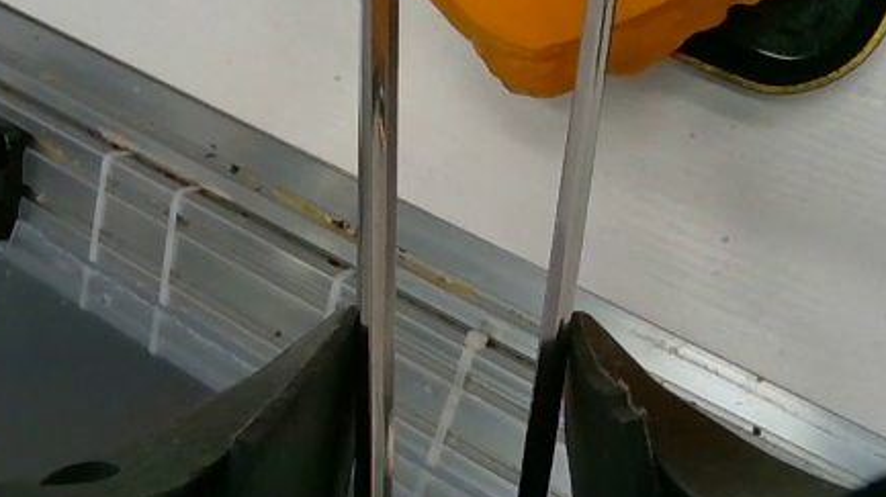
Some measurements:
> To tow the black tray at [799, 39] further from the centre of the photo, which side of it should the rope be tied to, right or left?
Right
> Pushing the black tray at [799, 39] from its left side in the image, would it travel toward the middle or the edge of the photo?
The edge
